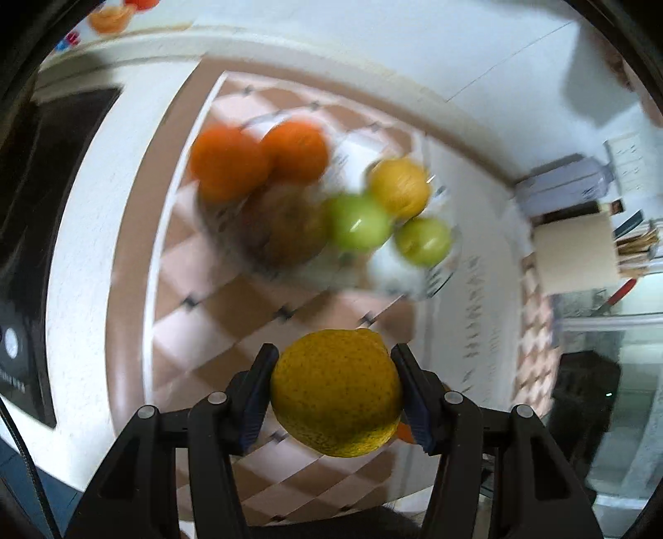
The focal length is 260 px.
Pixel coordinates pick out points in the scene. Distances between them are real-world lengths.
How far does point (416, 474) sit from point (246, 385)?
1.048 ft

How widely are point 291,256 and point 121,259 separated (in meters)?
0.158

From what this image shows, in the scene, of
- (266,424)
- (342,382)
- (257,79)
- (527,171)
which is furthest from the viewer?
(527,171)

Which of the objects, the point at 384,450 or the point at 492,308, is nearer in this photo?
the point at 384,450

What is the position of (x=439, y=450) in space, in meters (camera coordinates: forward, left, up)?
(0.062, -0.033, -0.053)

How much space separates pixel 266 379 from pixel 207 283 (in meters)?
0.135

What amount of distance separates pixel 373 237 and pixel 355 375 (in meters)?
0.141

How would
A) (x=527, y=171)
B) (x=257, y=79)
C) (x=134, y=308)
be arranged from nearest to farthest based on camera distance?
(x=134, y=308)
(x=257, y=79)
(x=527, y=171)

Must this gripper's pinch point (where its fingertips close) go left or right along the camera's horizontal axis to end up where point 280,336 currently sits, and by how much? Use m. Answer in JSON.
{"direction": "left", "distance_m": 0.046}

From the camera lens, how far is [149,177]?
180 mm

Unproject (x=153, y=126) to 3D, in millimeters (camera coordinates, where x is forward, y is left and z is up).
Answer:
(180, 189, 164)

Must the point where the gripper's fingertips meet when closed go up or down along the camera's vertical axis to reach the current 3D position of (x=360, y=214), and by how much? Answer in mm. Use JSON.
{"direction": "up", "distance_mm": 87}

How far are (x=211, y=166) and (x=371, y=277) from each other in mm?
167

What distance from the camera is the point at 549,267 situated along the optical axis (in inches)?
14.84

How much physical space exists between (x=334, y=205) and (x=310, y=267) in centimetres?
5.9

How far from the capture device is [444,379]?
0.285 metres

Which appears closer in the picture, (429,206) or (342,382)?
(342,382)

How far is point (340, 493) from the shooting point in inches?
8.61

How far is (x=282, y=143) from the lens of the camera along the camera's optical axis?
0.179 meters

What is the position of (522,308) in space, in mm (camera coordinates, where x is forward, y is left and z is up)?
(378, -354, -50)

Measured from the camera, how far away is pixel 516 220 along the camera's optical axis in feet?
1.240

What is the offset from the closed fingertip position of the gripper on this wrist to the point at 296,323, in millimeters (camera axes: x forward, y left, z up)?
(93, 33, -3)

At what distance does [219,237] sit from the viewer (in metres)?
0.180

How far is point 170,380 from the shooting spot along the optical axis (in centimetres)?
17.5

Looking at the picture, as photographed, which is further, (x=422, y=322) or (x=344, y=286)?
(x=422, y=322)

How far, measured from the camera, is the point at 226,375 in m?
0.195

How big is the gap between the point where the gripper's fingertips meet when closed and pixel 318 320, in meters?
0.102
